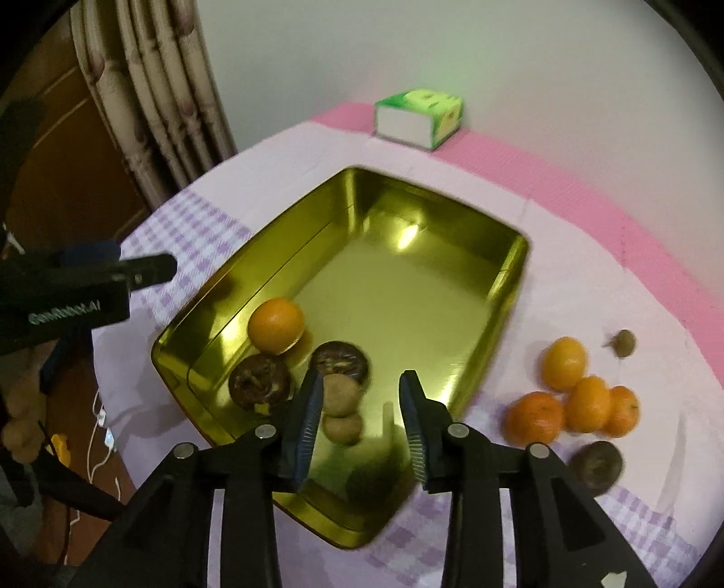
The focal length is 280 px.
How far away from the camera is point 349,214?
0.27m

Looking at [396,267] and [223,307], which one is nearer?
[223,307]

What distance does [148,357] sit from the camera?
197 millimetres

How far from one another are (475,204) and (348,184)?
14.3 centimetres

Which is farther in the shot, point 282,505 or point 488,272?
point 488,272

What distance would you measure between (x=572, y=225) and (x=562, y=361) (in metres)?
0.21

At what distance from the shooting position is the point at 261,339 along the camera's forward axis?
0.17 meters

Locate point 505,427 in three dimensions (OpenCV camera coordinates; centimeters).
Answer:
(9.3, 7.8, 14.8)

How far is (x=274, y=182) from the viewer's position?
0.31m

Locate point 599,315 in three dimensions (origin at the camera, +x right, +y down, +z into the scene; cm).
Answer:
(23.2, 0.9, 19.5)

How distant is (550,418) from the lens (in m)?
0.13

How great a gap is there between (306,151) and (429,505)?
43.1 cm

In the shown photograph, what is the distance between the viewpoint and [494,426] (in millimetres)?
159

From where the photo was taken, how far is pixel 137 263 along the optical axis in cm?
11.5

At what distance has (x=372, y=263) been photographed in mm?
235

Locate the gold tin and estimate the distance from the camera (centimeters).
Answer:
(453, 253), 23.5 centimeters

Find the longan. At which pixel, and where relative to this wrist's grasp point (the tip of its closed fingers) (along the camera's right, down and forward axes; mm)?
(340, 394), offset (-11, 9, 10)

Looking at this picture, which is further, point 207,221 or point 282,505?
point 207,221

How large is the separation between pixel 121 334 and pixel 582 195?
2.036ft
